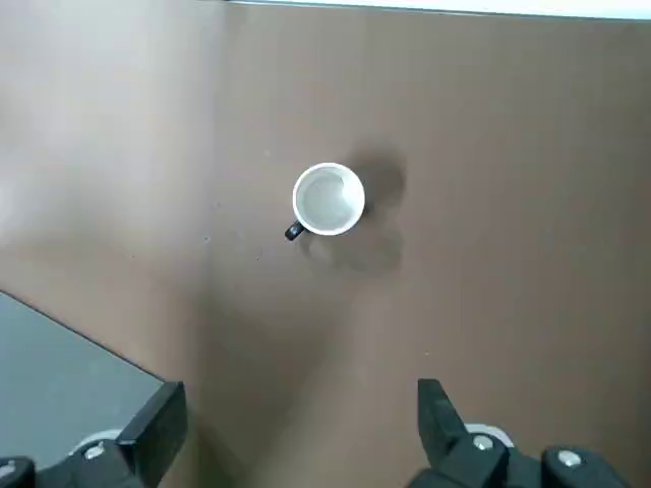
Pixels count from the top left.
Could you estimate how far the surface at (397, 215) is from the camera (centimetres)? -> Somewhere near 60.8 centimetres.
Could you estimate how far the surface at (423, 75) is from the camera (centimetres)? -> Somewhere near 59.5 centimetres.
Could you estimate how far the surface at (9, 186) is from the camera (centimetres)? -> Somewhere near 58.8 centimetres.
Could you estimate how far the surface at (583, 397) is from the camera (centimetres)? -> Somewhere near 63.4 centimetres.
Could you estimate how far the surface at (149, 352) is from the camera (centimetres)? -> Somewhere near 61.0 centimetres.
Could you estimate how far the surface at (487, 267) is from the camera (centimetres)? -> Somewhere near 61.7 centimetres.
